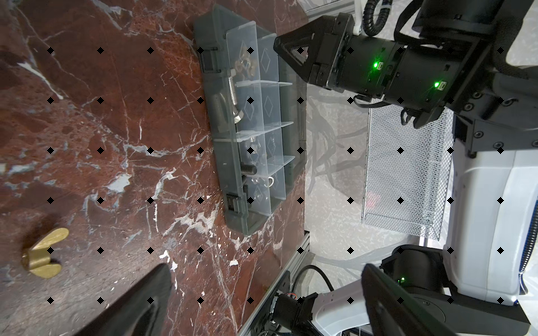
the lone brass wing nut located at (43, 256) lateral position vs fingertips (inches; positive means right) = -6.4
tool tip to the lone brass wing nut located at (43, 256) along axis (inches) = 1.3
